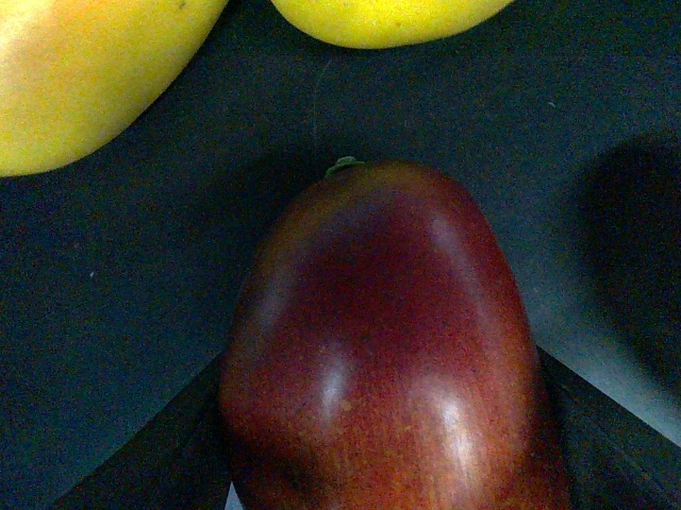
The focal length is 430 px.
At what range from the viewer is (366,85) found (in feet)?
0.411

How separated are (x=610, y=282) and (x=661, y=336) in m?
0.018

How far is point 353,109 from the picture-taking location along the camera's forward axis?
126 millimetres

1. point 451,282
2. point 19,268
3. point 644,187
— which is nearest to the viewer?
point 451,282

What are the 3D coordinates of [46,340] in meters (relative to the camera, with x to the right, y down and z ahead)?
(-0.100, 0.027, 0.142)

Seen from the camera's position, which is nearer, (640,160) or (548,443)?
(548,443)

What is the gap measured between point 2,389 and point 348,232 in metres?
0.145

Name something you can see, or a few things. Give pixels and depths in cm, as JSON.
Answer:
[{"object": "mango", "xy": [383, 339], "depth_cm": 6.7}]

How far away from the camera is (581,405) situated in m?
0.077

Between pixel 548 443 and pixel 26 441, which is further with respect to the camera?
pixel 26 441

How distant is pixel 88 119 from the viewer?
0.114 m

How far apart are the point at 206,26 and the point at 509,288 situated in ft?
0.359

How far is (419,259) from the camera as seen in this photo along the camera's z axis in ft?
0.235

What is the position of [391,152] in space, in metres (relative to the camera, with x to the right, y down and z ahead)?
(0.014, -0.031, 0.124)

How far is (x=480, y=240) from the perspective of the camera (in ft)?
0.262

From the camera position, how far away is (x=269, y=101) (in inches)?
5.13

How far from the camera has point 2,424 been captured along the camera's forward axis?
0.143 m

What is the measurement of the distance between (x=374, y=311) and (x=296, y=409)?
0.020 m
